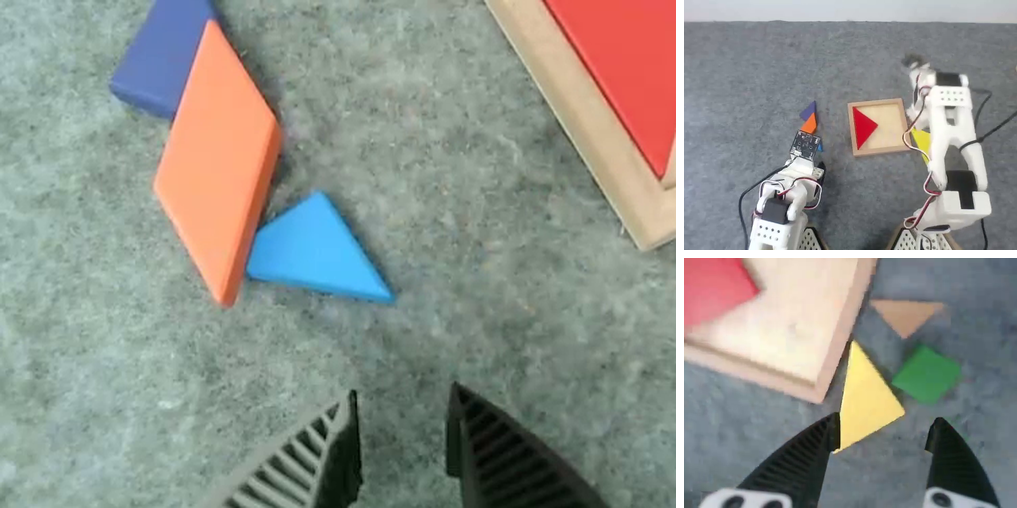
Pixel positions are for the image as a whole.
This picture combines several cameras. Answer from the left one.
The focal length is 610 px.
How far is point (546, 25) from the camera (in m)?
0.17
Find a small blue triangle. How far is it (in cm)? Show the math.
Location: (312, 254)
Edges: (319, 290), (334, 207)
Size in pixels = sqrt((334 - 319)**2 + (290 - 207)**2) = 84 px
Actual size ~ 2.1 cm
Depth = focal length * actual size / size in pixels = 610 * 2.1 / 84 = 15.2 cm
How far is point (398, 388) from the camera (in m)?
0.15
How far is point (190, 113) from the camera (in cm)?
15.0
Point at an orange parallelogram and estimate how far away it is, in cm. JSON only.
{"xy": [215, 153], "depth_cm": 14.7}
